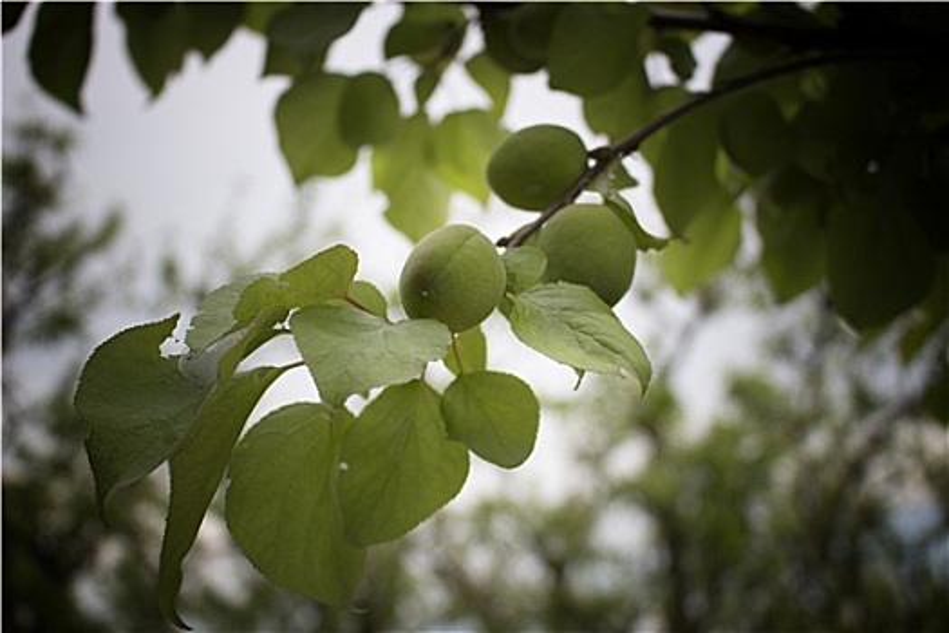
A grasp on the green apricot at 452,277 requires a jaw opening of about 3.7 cm.
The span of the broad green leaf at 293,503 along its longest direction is 7.0 cm.
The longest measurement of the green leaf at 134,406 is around 6.5 cm.
